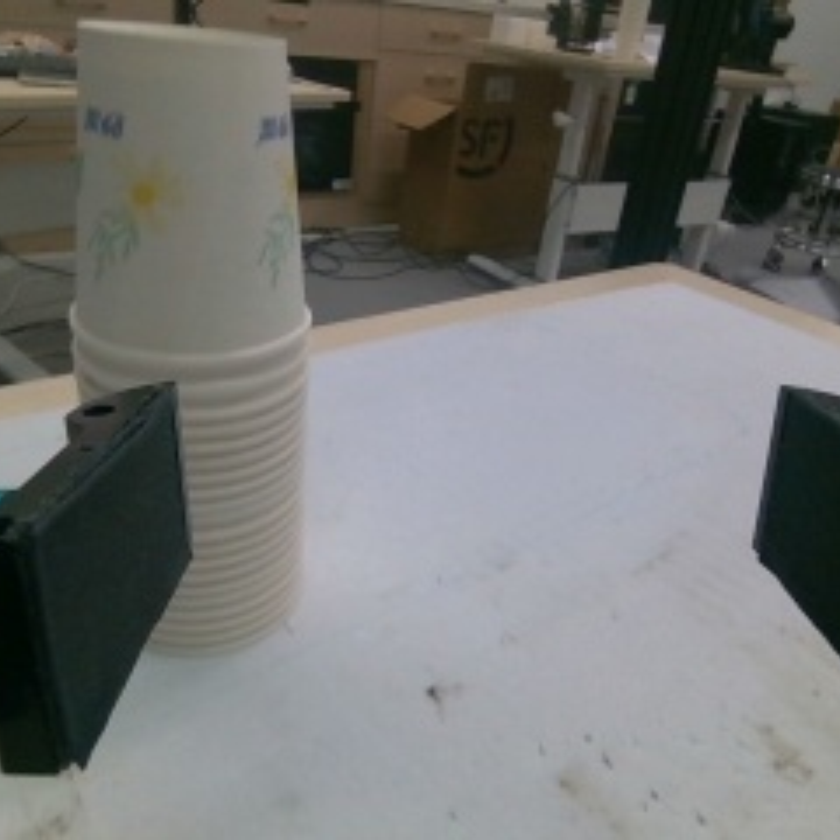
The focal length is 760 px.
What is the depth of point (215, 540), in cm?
24.1
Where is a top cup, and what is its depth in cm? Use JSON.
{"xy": [187, 201], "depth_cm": 19.0}
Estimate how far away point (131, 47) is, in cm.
17.6
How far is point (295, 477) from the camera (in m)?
0.258
